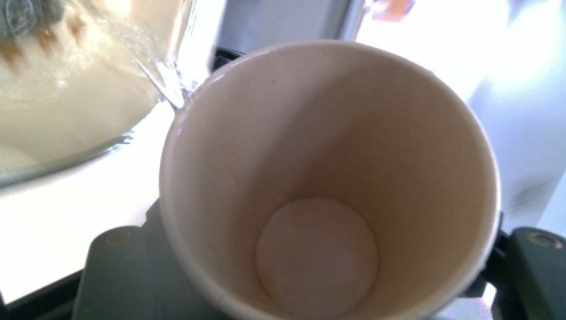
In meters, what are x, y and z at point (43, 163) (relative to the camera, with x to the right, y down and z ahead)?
(-0.168, 0.002, 0.202)

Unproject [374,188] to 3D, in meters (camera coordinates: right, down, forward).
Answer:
(0.043, 0.013, 0.136)

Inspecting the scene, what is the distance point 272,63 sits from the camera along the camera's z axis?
0.309 ft

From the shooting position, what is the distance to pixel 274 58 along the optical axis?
0.306ft

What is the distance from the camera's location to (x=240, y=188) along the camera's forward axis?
0.122 meters

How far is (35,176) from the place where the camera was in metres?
0.200

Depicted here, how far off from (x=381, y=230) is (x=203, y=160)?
0.312ft

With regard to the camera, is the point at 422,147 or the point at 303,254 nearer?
the point at 422,147

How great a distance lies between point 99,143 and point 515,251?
27.5 cm

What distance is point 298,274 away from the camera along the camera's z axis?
5.38 inches

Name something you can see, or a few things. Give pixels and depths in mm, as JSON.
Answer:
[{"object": "cup", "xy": [334, 180], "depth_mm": 157}]

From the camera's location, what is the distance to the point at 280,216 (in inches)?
6.32

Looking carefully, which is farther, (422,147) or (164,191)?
(422,147)

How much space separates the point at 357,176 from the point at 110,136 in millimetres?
218

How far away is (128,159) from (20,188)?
0.312 ft

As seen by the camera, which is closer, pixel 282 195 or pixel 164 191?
pixel 164 191

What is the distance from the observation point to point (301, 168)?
150mm

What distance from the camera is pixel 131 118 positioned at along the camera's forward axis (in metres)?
0.269
